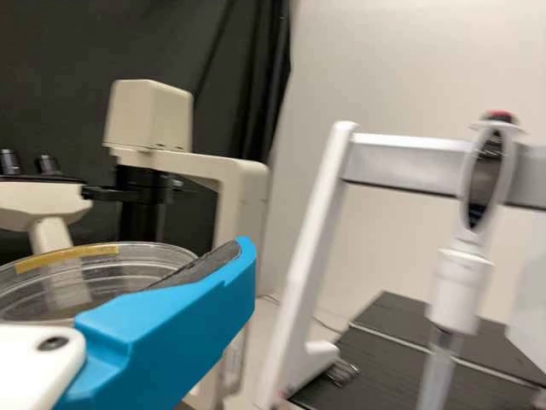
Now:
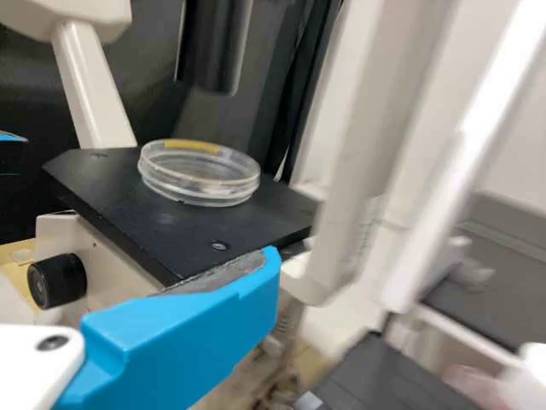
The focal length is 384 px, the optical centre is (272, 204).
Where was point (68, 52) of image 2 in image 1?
[41, 239]
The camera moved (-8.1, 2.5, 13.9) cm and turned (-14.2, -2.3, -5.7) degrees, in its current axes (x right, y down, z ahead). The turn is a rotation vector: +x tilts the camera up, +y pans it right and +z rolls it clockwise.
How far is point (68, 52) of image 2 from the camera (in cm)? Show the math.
Match in image 1: (41, 239)
Lens distortion: small
With the camera's turn undone = (41, 239) rotated by (14.2, 2.3, 5.7) degrees = (61, 121)
Disparity in y = 121 - 52 = 69 px
Pixels from centre = 121 - 204 = -83 px
Depth = (focal length × move down - pixels from centre × move ahead) / disparity = (384 × 2.5 - (-83) × 13.9) / 69 = (960 - (-1153.7)) / 69 = 2113.7 / 69 = 30.6 cm
